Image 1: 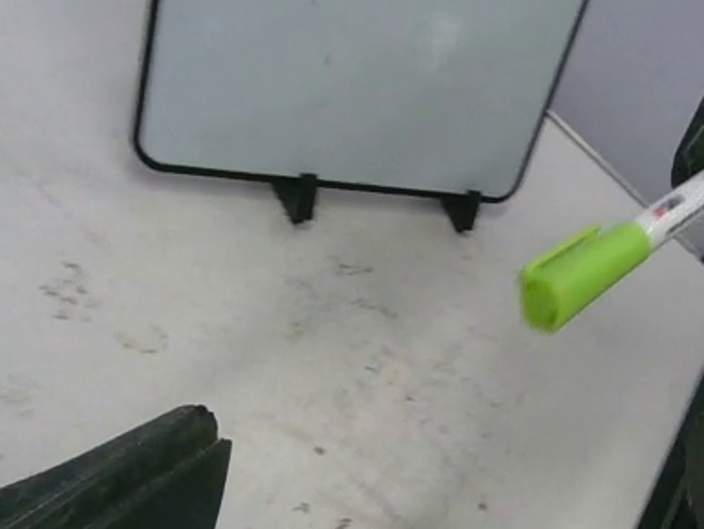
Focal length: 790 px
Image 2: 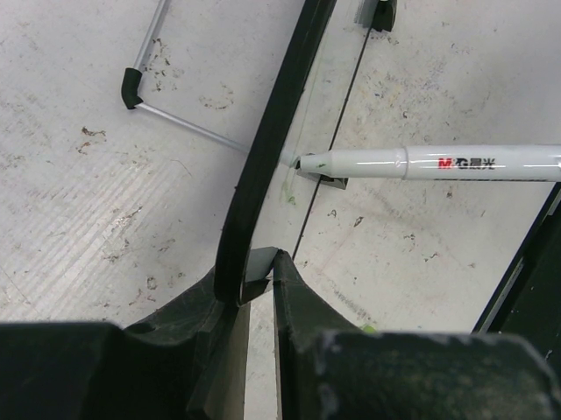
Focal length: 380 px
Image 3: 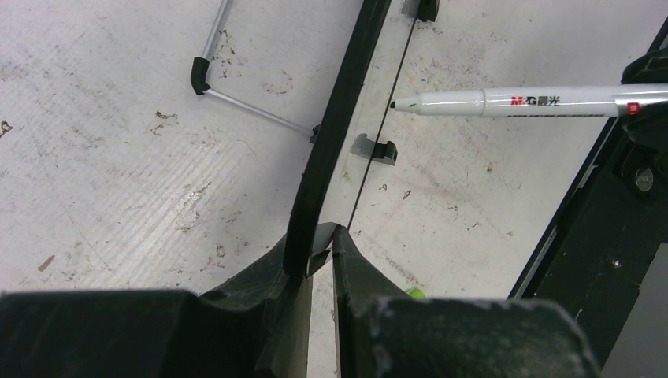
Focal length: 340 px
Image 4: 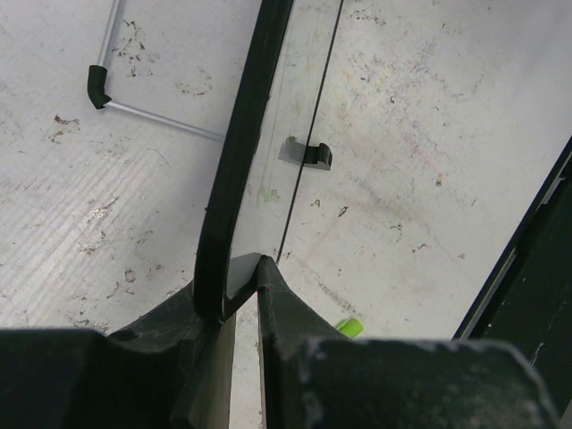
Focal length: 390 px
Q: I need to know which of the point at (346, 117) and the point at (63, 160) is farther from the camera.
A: The point at (346, 117).
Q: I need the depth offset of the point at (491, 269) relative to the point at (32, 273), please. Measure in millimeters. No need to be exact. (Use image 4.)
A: 138 millimeters.
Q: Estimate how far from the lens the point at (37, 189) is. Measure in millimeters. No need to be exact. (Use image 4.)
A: 231 millimeters.
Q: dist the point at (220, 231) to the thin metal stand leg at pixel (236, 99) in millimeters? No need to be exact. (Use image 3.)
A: 104 millimeters.
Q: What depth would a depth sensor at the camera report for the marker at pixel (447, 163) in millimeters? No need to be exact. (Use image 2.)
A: 107 millimeters.
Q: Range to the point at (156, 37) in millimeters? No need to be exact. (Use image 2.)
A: 264 millimeters.
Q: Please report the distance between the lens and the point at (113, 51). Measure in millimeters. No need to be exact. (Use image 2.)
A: 255 millimeters.
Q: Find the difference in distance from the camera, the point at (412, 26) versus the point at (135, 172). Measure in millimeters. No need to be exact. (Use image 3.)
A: 69 millimeters.
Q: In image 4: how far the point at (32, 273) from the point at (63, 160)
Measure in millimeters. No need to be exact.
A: 74 millimeters.
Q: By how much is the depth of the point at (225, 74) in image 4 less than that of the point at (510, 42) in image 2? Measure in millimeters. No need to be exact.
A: 96 millimeters.
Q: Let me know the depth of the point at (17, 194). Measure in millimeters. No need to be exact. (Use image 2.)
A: 234 millimeters.
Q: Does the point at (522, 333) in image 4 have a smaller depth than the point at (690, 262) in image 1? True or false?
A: True.
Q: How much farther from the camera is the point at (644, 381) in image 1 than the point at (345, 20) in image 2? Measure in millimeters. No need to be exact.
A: 300 millimeters.
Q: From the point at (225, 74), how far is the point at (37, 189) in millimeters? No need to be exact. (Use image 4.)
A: 148 millimeters.
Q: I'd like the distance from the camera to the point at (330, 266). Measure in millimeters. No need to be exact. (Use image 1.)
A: 543 millimeters.
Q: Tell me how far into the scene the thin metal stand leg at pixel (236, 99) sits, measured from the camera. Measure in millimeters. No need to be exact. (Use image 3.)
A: 266 millimeters.
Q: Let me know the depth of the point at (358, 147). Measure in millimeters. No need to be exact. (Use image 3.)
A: 296 millimeters.
